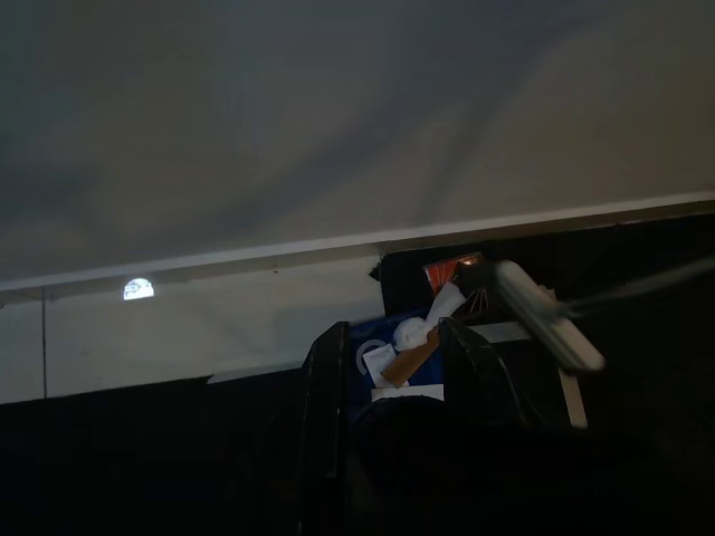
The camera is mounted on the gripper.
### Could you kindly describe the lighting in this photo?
Very dim, with deep shadows.

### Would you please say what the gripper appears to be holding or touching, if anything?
Possibly the blue item between its fingers; contact is unclear.

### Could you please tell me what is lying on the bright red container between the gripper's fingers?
The container-like item between the fingers is blue, not red, and it has white and brown pieces on it.

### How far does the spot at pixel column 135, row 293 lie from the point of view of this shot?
68.6 cm

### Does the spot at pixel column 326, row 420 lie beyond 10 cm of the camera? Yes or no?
no

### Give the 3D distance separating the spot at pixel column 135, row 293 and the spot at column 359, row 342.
34.9 cm

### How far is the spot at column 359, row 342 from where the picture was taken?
69.3 cm

